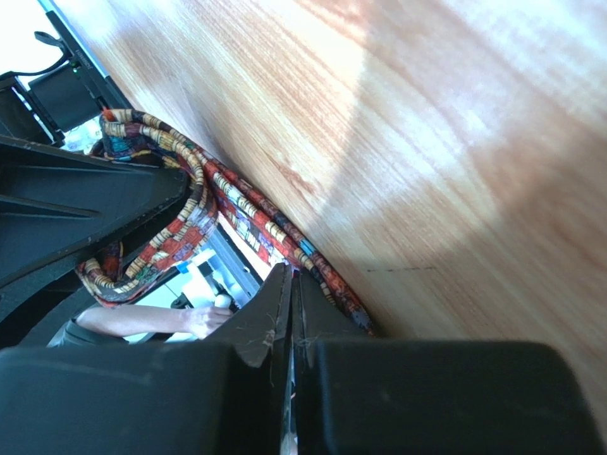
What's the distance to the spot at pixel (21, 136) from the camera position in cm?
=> 41.2
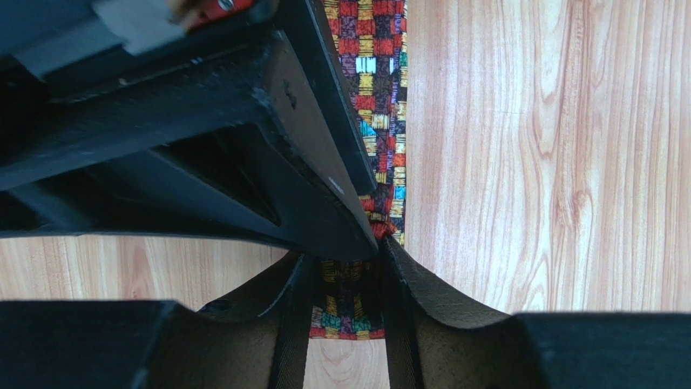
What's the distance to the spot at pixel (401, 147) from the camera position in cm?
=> 14.8
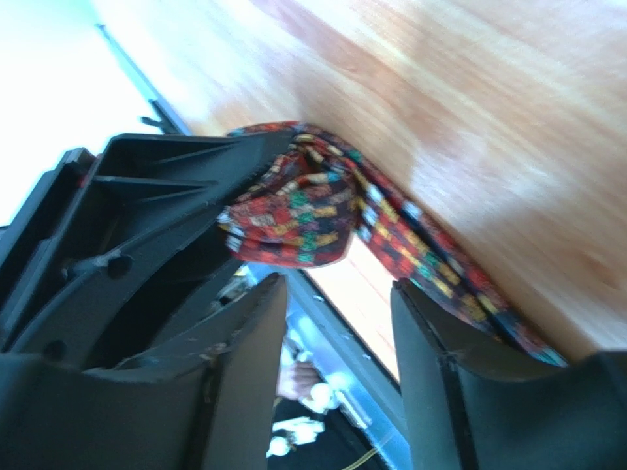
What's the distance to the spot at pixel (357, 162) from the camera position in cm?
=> 15.2
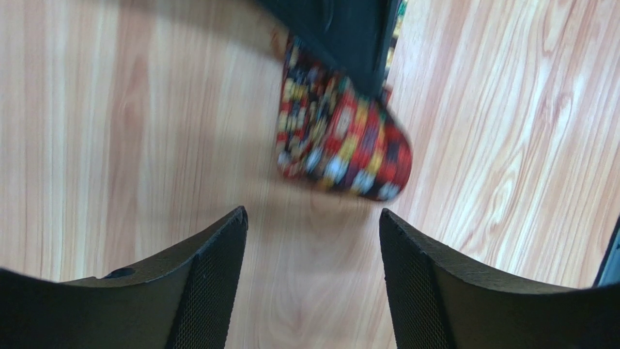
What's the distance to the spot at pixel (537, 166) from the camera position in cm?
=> 16.7
